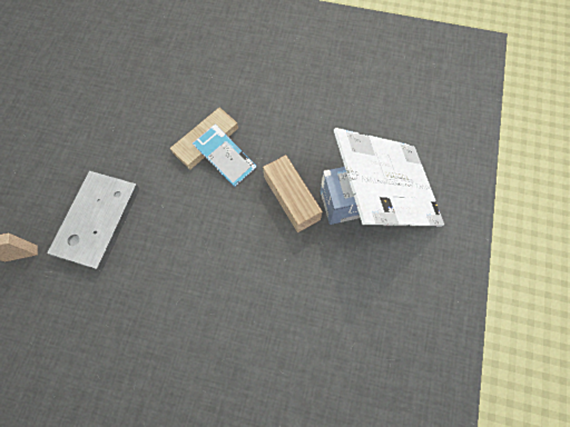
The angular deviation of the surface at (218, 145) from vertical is 77°.
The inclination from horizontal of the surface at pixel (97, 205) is 1°.
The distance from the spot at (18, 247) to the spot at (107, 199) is 12 cm.
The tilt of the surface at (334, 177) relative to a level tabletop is 0°.
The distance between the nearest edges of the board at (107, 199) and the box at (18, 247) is 2 cm.
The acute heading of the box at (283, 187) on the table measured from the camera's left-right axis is 60°.
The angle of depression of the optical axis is 70°.
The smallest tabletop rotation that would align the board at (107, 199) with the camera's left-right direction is 73°.
